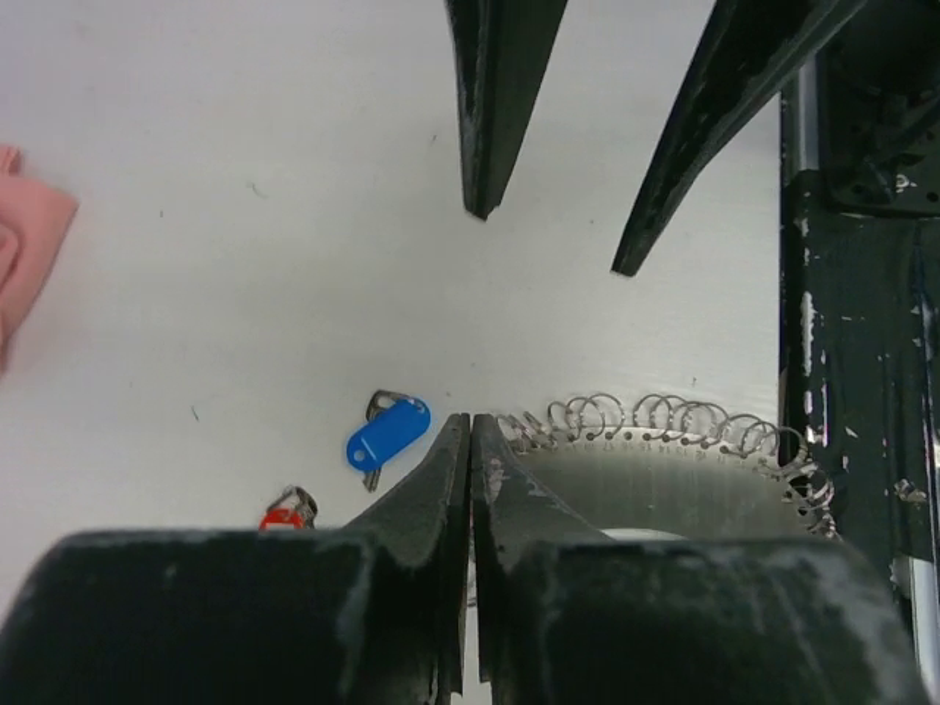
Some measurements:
**If the camera turned toward the pink cloth at pixel (37, 212) and badly overshot, from which edge of the view would the pink cloth at pixel (37, 212) leave, left or right?
1. right
2. left**
1

**Suppose a robot drags the pink cloth at pixel (37, 212) a little to the right. Relative to the image, is that away from the centre or toward the centre?
1. toward the centre
2. away from the centre**
1

